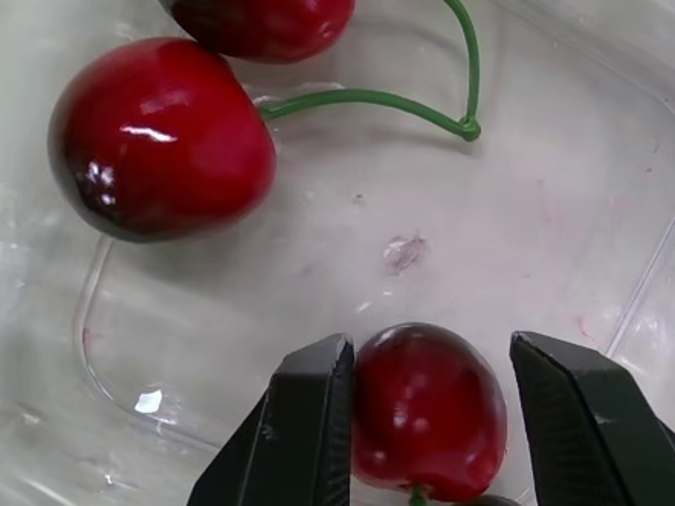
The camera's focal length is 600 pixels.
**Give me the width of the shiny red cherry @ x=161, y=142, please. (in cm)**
2.9 cm

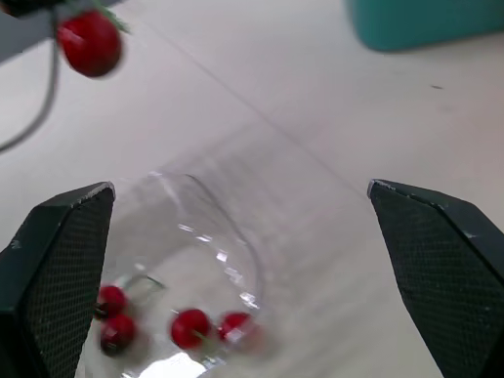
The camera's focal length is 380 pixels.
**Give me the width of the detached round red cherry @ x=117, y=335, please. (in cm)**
2.6 cm

